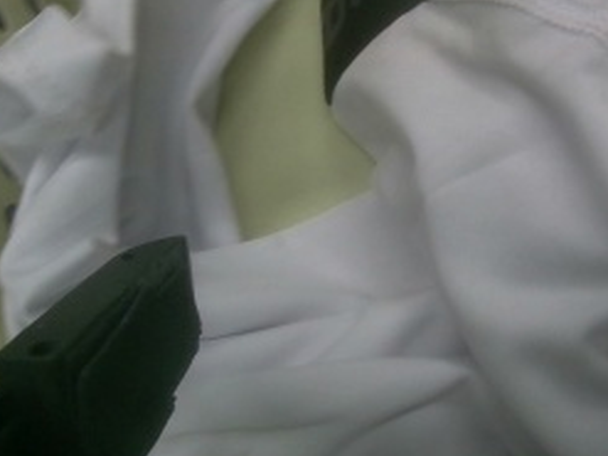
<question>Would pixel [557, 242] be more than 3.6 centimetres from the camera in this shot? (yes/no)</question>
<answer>Yes</answer>
